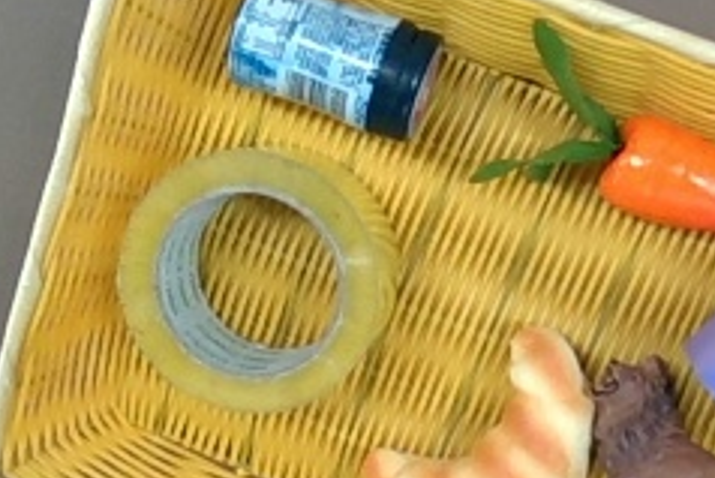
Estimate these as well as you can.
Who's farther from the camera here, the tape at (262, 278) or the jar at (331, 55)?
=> the tape
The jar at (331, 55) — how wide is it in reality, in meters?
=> 0.044 m
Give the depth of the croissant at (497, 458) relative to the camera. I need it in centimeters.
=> 51.2 cm
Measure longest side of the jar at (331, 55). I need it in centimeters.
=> 8.0 cm
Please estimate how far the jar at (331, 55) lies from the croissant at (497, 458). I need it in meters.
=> 0.184 m
